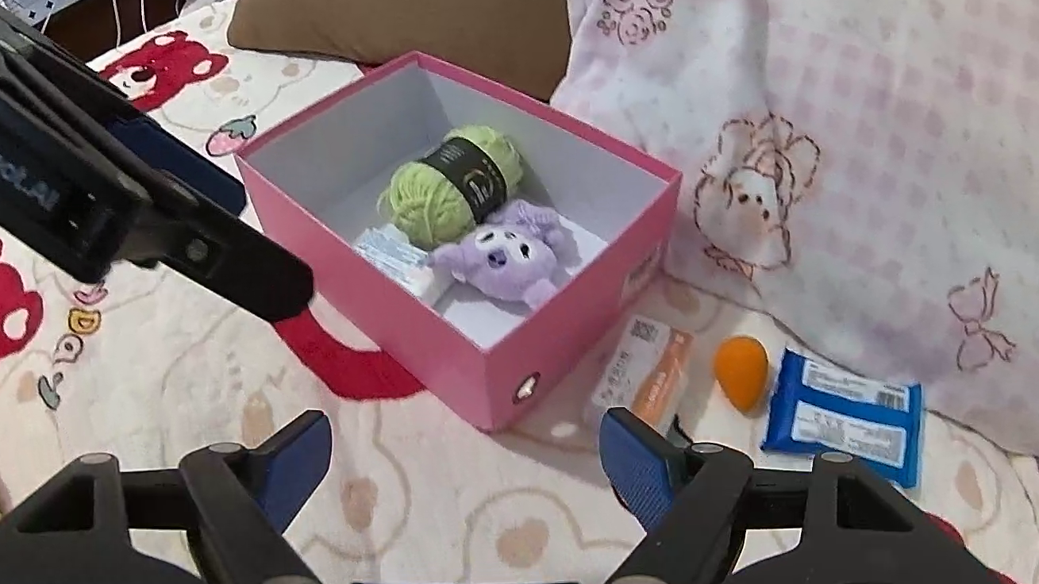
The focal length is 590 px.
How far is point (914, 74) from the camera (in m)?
0.315
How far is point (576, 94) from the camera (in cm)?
49.4
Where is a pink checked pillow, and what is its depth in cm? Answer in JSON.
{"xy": [863, 95], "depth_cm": 34.6}
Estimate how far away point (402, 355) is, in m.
0.423
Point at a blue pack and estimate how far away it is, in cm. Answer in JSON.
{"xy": [840, 420], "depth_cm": 34.9}
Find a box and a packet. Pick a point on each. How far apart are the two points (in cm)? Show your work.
Box: at (578, 341), depth ≈ 40.5 cm
Packet: at (649, 373), depth ≈ 38.5 cm
Offset across the image ≈ 5.1 cm
Depth offset = 40.5 − 38.5 = 2.0 cm
Straight-line distance = √(offset across the image² + depth offset²) = √(5.1² + 2.0²) = 5.5 cm
